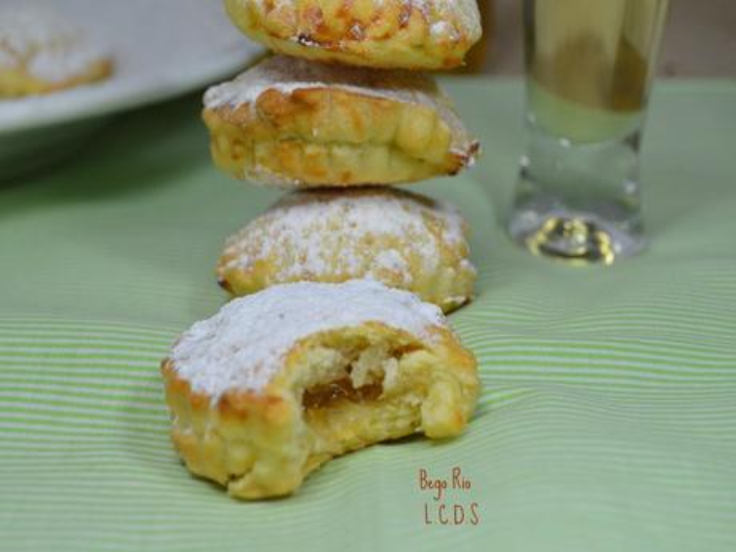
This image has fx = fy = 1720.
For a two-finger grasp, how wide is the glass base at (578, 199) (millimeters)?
39 millimeters
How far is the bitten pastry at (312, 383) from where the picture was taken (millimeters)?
367 millimeters
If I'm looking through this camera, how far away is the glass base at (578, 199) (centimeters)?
49.9 centimeters
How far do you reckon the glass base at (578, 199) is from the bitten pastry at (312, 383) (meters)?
0.157 meters
